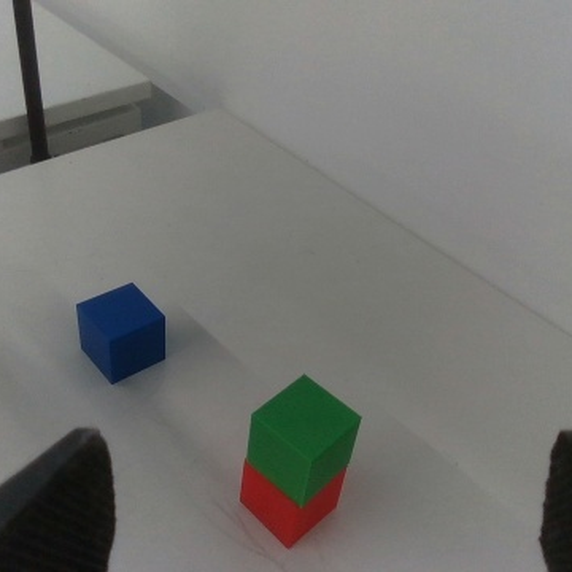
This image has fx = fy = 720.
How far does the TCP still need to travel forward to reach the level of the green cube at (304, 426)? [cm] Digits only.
28.8
